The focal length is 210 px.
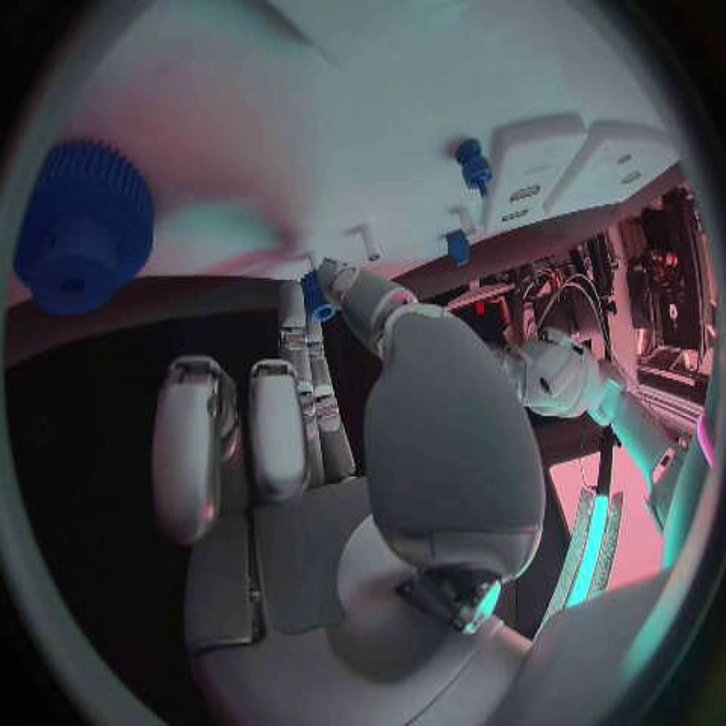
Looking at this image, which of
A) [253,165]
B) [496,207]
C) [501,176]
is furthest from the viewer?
[496,207]

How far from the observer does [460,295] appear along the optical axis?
1432mm

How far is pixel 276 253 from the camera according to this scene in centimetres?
11.8

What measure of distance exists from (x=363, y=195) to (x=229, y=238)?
0.07 meters

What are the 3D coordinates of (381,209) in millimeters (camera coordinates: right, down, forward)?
(14, -73, 109)

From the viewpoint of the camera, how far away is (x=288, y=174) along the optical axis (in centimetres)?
6.6

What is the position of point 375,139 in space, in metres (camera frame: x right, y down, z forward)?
(0.007, -0.069, 0.061)

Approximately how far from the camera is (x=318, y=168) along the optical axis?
68 mm

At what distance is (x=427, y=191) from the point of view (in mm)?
99

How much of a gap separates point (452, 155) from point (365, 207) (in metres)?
0.05

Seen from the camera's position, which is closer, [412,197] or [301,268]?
[412,197]

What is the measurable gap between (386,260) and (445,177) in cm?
11.0

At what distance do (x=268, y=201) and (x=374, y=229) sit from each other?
0.08 meters

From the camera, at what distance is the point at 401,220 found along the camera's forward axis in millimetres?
126

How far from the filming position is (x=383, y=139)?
0.06 metres

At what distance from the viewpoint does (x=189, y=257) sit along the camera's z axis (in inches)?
3.21

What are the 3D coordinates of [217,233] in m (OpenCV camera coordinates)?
(-0.069, -0.050, 0.078)

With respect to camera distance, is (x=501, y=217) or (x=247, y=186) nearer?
(x=247, y=186)

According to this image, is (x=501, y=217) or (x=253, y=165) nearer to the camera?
(x=253, y=165)

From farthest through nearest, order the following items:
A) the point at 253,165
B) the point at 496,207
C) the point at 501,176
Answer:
the point at 496,207, the point at 501,176, the point at 253,165

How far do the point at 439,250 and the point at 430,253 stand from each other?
0.038ft

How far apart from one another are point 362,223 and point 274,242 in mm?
55

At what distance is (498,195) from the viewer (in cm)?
9.8
